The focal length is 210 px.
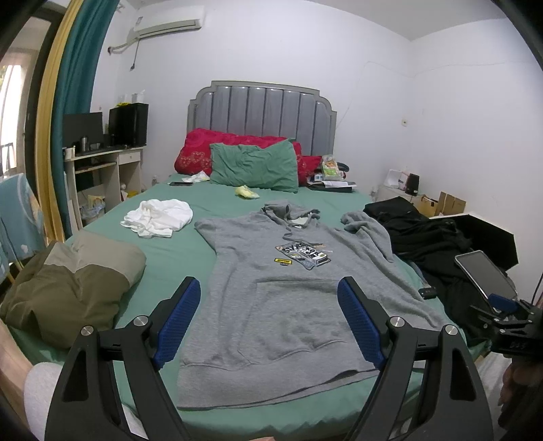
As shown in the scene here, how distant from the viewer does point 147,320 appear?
69mm

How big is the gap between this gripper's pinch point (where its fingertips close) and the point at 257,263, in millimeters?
379

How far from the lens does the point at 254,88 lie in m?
1.638

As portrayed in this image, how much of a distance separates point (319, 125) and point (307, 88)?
0.390 meters

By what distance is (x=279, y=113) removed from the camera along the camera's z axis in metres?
1.743

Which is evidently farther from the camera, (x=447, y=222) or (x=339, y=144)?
(x=339, y=144)

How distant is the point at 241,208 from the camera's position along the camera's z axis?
92.8cm

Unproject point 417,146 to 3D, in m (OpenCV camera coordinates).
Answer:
(1.760, -0.899, 1.887)

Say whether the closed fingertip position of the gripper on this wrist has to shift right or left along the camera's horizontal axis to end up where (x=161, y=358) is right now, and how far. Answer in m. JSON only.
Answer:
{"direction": "left", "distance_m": 0.040}

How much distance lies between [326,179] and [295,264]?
1.102 metres

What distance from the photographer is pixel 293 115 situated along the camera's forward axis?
175.3 cm

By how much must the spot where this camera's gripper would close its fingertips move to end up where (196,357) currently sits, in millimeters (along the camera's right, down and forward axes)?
(-95, 143, 92)

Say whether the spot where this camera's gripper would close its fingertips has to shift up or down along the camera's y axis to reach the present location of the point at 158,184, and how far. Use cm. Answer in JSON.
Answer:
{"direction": "up", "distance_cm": 28.1}

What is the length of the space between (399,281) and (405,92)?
2.499 metres

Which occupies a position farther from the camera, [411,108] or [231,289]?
[411,108]

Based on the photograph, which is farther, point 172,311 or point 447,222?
point 447,222

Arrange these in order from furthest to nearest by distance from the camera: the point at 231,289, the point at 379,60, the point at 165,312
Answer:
the point at 379,60, the point at 231,289, the point at 165,312

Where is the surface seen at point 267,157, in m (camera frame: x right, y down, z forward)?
(-0.003, -0.414, 1.290)

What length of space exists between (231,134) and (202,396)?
1.774 meters

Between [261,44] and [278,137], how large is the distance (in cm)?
102.7

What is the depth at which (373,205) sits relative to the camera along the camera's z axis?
848 millimetres

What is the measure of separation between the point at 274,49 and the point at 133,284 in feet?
7.086

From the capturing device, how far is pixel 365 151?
1996 mm

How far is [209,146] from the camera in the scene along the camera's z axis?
4.834 ft

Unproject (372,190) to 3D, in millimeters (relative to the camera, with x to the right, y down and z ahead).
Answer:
(1190, -364, 2169)

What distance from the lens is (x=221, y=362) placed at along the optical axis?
9.17 inches

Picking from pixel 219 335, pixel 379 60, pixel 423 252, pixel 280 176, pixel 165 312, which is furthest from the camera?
pixel 379 60
